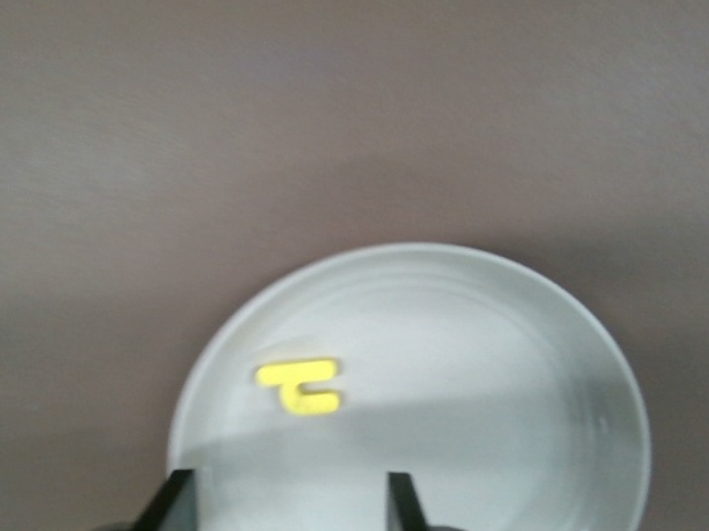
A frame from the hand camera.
| pixel of the cream-beige round plate | (498, 338) |
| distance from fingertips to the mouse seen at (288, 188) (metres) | not in view |
